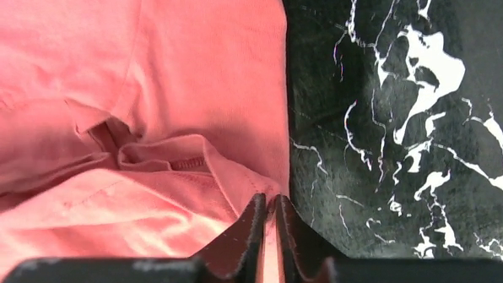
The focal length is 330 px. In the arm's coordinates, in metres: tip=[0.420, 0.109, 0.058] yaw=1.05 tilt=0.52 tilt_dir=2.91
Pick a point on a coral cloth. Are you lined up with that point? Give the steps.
Coral cloth: at (143, 96)
Spot straight below the gripper: (279, 175)
Gap right in the image ≈ -0.068 m
Gap up in the image ≈ 0.042 m
Image right, in the arm's axes = (cos(yaw), sin(yaw)) = (cos(1.05), sin(1.05)) = (0.498, 0.867)
Image up, in the arm's axes = (-sin(yaw), cos(yaw)) = (-0.867, 0.498)
Move = gap right × image right + gap up × image up = -0.068 × (0.498, 0.867) + 0.042 × (-0.867, 0.498) = (-0.070, -0.038) m
New position = tip + move = (0.420, 0.109) + (-0.070, -0.038) = (0.350, 0.071) m
Distance to move = √((-0.070)² + (-0.038)²) = 0.080 m
Lined up (within 0.02 m)? 0.080 ≥ 0.02, so no
